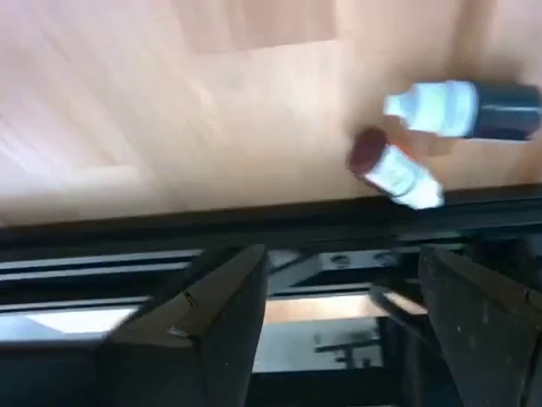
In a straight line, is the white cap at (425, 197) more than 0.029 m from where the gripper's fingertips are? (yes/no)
Yes
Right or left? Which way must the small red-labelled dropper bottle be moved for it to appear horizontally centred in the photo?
Left
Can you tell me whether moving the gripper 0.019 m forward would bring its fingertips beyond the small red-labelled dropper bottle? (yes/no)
No
